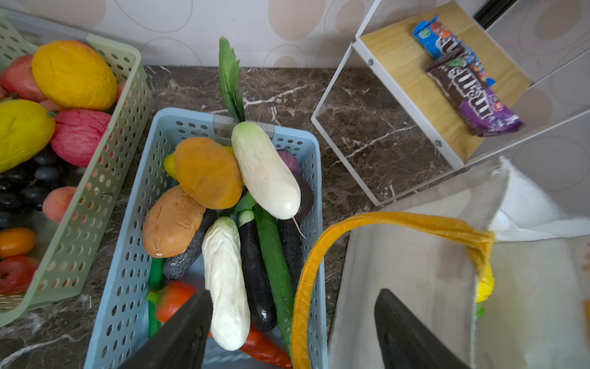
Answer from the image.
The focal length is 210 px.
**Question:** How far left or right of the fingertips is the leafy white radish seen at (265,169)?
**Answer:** Left 1.0 inches

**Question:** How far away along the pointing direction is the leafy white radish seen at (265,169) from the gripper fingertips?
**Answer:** 5.5 inches

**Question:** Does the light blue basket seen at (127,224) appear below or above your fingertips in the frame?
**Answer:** Above

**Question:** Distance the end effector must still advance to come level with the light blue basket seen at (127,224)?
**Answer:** 4.2 inches

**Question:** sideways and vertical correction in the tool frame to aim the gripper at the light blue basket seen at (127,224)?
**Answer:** Left 6.3 inches, then down 1.4 inches

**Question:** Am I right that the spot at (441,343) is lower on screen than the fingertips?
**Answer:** Yes

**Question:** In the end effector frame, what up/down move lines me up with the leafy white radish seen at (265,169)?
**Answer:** Up 0.2 inches

